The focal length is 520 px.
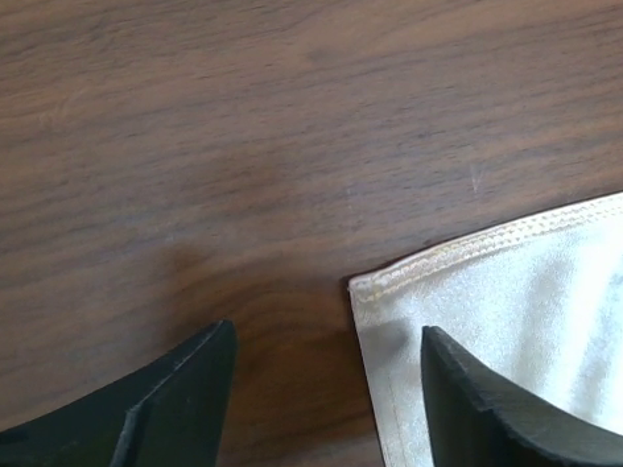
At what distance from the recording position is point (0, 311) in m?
0.152

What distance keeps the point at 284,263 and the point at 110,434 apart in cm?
8.9

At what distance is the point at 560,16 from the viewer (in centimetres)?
16.2

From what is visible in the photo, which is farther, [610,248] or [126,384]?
[610,248]

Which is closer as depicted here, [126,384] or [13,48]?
[126,384]

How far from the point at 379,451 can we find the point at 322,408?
0.078 feet

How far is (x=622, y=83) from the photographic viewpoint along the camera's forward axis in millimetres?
164

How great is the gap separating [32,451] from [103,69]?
0.390ft

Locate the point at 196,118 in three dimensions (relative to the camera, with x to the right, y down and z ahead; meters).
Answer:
(-0.034, -0.034, 0.155)

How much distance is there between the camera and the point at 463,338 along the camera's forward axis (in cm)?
16.2

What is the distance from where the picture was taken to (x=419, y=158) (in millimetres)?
160

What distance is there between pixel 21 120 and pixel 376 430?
139mm

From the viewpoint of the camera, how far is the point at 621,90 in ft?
0.539

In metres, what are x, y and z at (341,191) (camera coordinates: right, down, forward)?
(0.009, -0.013, 0.158)

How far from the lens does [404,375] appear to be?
0.161 m

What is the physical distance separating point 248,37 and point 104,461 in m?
0.123

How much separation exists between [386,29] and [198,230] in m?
0.084

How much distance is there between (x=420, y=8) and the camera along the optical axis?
0.159 m

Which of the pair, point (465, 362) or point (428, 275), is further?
point (428, 275)

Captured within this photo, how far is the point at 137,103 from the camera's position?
0.154 m

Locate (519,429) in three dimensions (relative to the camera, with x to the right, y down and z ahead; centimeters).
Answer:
(3.1, 2.9, 7.3)
